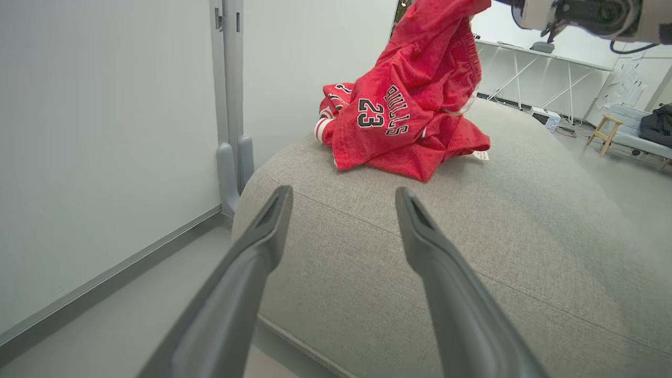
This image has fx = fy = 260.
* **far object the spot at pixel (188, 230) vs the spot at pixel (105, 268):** the spot at pixel (188, 230)
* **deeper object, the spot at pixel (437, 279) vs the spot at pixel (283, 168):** the spot at pixel (283, 168)
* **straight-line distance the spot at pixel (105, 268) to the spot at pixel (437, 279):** 57.3 cm
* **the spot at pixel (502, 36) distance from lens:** 311.1 cm
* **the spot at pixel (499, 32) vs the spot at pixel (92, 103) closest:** the spot at pixel (92, 103)
